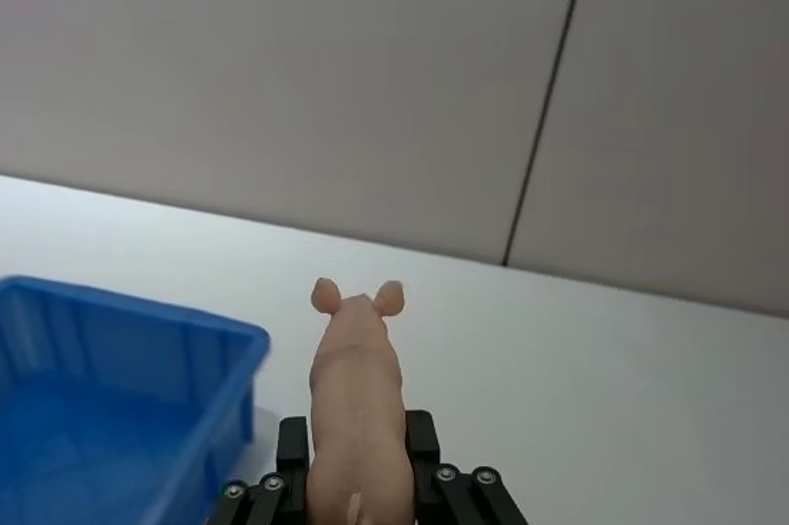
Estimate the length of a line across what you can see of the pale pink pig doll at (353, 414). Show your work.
Real size ≈ 2.7 cm
Edge pixels: (311, 414), (404, 414)
Size in the image = 404 - 311 = 93 px
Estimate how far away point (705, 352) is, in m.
0.459
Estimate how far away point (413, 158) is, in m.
0.523
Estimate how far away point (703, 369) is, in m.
0.442
